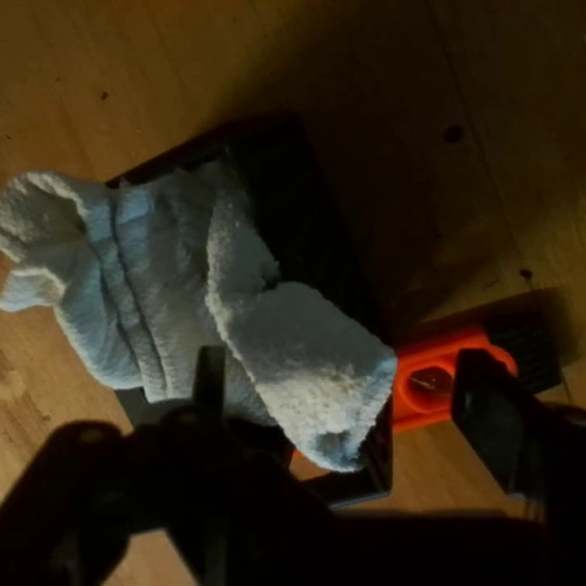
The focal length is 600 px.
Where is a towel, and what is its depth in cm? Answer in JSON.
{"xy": [149, 265], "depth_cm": 18.9}
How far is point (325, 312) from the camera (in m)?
0.157
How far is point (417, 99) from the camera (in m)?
0.281
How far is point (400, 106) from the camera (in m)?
0.284
